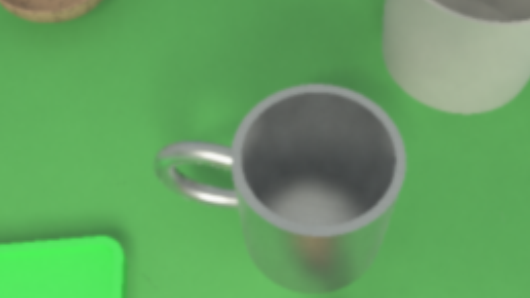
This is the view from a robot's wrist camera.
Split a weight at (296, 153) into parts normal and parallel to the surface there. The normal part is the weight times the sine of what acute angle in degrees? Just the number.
1
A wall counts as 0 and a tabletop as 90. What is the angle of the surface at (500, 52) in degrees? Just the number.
1
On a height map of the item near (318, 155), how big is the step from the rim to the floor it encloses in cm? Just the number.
6.8
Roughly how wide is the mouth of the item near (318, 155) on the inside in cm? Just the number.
6.5
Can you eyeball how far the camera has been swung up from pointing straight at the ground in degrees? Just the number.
31
